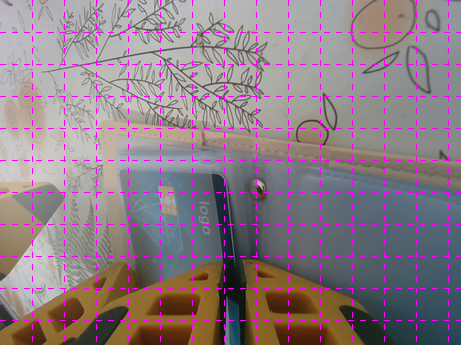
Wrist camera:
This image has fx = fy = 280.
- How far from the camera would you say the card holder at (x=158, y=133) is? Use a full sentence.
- Looking through the camera, the card holder at (x=158, y=133) is about 11.0 centimetres away.
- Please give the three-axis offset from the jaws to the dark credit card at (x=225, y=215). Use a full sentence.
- Using the gripper's own axes, the move from the fingertips to the dark credit card at (x=225, y=215) is 0.3 centimetres to the left, 2.0 centimetres up and 0.5 centimetres forward.
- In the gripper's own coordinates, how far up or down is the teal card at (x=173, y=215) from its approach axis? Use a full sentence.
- Aligning the fingers with the teal card at (x=173, y=215), as seen in the wrist camera, takes a vertical move of 1.3 centimetres up.
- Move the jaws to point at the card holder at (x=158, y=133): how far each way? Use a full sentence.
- For a straight-on approach to the card holder at (x=158, y=133), shift the end effector 2.9 centimetres to the left and 3.7 centimetres up.
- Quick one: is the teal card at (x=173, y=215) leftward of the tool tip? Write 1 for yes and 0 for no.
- 1
